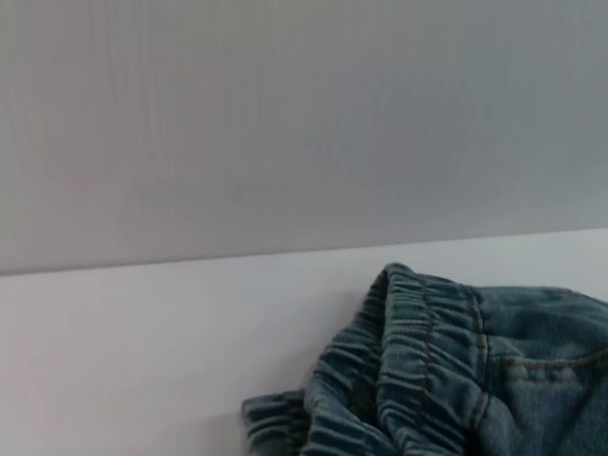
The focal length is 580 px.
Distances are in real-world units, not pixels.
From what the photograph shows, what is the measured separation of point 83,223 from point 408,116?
0.612 feet

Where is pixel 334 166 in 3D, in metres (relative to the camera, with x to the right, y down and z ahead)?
(0.021, -0.036, 0.324)

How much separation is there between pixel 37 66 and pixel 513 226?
0.297m

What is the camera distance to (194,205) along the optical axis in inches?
12.80

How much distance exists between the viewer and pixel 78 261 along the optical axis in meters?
0.339

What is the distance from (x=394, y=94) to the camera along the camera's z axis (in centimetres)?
29.8

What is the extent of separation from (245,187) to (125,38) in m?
0.103

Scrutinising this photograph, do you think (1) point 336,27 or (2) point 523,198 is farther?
(2) point 523,198

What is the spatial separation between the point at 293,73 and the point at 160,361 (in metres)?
0.162

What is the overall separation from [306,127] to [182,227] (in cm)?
9.4

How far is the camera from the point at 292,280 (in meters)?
0.350

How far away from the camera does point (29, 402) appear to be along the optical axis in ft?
0.922

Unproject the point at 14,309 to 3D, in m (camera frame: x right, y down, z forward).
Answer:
(-0.155, 0.043, 0.319)

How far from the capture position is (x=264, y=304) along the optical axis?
1.099 feet

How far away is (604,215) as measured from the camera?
39.5 cm

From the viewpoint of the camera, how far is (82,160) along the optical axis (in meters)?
0.291

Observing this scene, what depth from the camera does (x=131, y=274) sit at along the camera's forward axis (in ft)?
1.125

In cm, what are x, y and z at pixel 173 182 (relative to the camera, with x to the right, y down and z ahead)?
(-6.7, -2.5, 31.1)

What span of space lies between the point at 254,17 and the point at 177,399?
18.5 centimetres

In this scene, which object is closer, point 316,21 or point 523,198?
point 316,21
